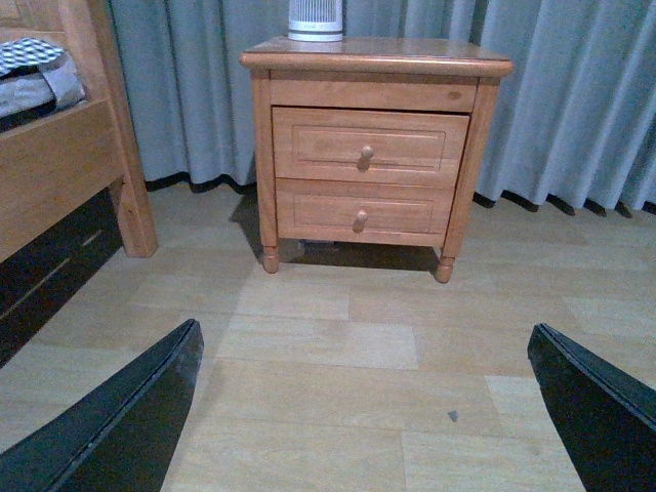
(1) Report the depth value at point column 168, row 376.
Options: 39.1 centimetres | 3.8 centimetres | 17.9 centimetres | 8.2 centimetres
Solution: 8.2 centimetres
(2) Find the real distance, not the image one, between point column 168, row 376 and point column 559, row 140.
Options: 64.9 centimetres | 128.9 centimetres
Solution: 128.9 centimetres
(3) Between point column 466, row 265 and point column 650, row 326, what's the distance?
Options: 6.7 centimetres | 21.7 centimetres | 38.9 centimetres | 12.1 centimetres
Solution: 38.9 centimetres
(4) Point column 165, row 85 — depth?
Options: 74.4 centimetres | 114.7 centimetres | 177.1 centimetres
Solution: 114.7 centimetres
(5) Distance from camera: which is greater, point column 650, row 326 or point column 559, row 140?
Options: point column 559, row 140 | point column 650, row 326
Solution: point column 559, row 140
(6) At what distance from the camera does point column 466, row 265 appear?
Options: 57.5 centimetres | 330.8 centimetres | 184.6 centimetres | 103.0 centimetres
Solution: 103.0 centimetres
(7) Not the pixel distance, the real one: how far is point column 639, row 145 from point column 165, row 85?
Options: 131.3 centimetres | 274.6 centimetres | 574.2 centimetres
Solution: 131.3 centimetres
(8) farther from camera: point column 617, row 451 or point column 639, row 145?
Options: point column 617, row 451 | point column 639, row 145
Solution: point column 639, row 145
